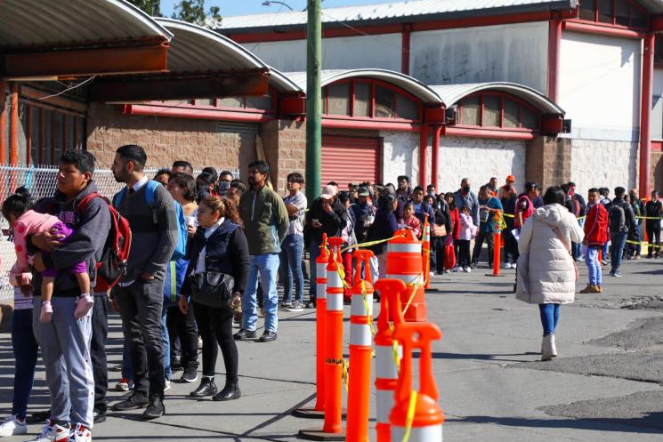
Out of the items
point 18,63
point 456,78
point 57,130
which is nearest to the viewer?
point 18,63

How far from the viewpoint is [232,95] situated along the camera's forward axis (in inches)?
733

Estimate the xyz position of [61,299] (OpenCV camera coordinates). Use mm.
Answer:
(-1725, 501, 6715)

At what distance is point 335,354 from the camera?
23.5 feet

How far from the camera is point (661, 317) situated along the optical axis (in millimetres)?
13985

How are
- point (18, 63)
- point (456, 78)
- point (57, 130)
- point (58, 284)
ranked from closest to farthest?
point (58, 284), point (18, 63), point (57, 130), point (456, 78)

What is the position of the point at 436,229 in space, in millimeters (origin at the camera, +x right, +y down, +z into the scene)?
(2013, 171, 20103)

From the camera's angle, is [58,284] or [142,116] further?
[142,116]

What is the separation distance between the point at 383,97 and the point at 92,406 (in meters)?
21.3

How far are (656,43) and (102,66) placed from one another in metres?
26.2

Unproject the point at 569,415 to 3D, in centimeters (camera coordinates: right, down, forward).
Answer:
(181, 149, 799)

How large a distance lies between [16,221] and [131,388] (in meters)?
2.18

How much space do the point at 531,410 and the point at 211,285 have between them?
2717 mm

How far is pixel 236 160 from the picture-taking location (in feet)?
77.5

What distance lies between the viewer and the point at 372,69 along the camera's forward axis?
1034 inches

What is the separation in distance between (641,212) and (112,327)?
19936 mm

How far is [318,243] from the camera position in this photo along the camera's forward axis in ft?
48.5

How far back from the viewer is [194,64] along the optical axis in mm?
18870

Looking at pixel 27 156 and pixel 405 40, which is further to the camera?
pixel 405 40

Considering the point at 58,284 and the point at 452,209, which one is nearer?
the point at 58,284

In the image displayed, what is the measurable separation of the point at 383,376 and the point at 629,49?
31.4m

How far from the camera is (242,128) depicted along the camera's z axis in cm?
2376

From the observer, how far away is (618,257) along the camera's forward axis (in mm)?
20545
